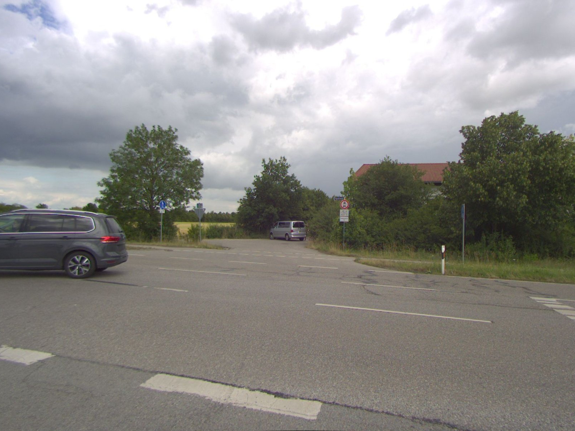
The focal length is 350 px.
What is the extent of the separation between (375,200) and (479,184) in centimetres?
1103

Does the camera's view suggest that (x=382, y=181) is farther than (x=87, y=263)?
Yes

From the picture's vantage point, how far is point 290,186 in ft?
139

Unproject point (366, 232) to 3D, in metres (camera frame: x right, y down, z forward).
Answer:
(5.28, 1.12, 23.51)

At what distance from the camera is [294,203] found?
4311cm

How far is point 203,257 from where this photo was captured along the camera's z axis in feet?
48.4

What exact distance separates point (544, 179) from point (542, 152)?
1.97m

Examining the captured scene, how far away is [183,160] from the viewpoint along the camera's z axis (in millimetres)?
28526

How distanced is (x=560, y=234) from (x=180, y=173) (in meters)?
26.4

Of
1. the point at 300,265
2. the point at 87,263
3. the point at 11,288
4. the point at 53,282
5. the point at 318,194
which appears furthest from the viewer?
the point at 318,194

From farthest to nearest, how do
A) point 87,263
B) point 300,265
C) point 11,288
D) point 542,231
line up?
point 542,231 > point 300,265 > point 87,263 > point 11,288

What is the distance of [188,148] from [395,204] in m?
17.3

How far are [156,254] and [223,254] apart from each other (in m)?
3.00

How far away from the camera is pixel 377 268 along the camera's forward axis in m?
12.7

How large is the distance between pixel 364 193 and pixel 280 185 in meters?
13.0

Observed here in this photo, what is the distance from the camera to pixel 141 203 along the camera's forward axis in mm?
24888

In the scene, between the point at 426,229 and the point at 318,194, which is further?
the point at 318,194

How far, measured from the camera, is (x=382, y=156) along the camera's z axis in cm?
2976

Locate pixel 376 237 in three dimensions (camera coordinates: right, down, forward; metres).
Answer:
(6.33, 1.53, 24.75)

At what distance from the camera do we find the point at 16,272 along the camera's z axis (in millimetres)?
9250

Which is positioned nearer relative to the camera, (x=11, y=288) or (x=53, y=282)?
(x=11, y=288)

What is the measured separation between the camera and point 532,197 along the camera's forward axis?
18.9 metres

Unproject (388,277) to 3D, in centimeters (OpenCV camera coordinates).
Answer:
(298, 177, 1028)
